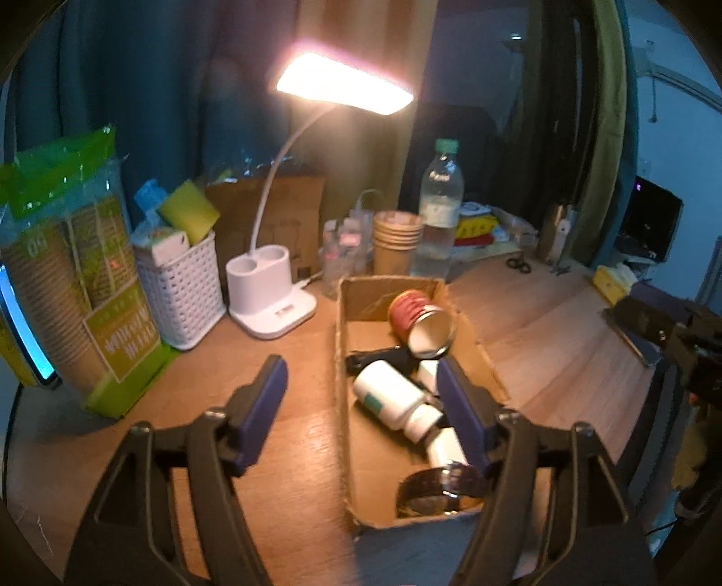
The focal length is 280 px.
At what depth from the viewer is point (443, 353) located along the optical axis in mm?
286

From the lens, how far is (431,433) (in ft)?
0.688

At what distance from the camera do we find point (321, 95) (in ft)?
0.552

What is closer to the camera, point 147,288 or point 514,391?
point 147,288

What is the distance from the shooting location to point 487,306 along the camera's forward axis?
409 millimetres

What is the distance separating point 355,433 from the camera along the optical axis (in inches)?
8.85

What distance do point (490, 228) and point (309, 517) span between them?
610 millimetres

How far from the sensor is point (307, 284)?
426 millimetres

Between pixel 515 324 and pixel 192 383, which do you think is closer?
pixel 192 383

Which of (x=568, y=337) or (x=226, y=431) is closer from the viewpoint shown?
(x=226, y=431)

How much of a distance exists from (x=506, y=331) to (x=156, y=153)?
1.980ft

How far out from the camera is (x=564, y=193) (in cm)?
92.5

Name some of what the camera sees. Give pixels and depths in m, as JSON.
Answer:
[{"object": "white pill bottle", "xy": [391, 399], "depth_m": 0.214}, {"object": "open cardboard box", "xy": [343, 406], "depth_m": 0.220}, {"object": "red can", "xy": [418, 316], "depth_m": 0.272}, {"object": "desk lamp", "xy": [345, 84], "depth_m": 0.165}]

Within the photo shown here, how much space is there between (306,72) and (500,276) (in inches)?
19.11

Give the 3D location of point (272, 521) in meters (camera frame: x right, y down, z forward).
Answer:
(-0.065, 0.174, 0.148)

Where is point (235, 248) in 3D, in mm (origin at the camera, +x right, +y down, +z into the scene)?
(-171, -61, 356)

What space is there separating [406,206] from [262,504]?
0.651 metres

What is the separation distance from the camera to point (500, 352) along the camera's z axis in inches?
12.72
